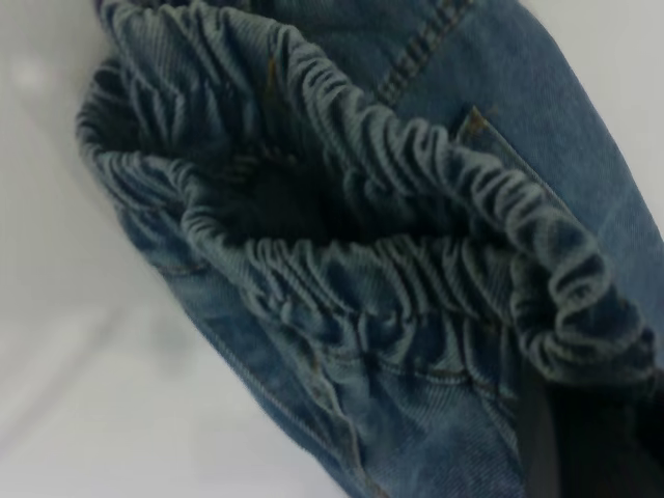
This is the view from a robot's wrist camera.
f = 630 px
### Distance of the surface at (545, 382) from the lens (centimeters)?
Approximately 11.4 cm.

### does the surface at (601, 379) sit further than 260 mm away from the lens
Nope.

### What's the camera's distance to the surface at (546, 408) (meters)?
It's roughly 0.105 m from the lens.

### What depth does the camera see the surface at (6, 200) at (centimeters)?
About 17.7 cm from the camera.

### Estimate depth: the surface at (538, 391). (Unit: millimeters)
About 112 mm from the camera.

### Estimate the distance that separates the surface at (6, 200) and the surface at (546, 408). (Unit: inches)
Somewhere around 5.9 in.

